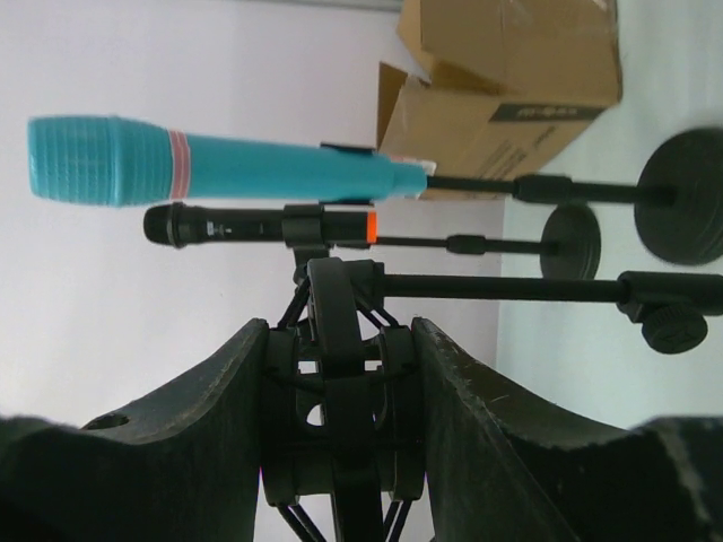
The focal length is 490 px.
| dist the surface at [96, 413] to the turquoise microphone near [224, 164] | 69.3 cm |
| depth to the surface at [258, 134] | 79.4 cm |
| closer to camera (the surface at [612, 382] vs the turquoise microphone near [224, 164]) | The turquoise microphone near [224, 164] |
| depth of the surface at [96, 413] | 77.3 cm |
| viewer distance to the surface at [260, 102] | 79.3 cm |
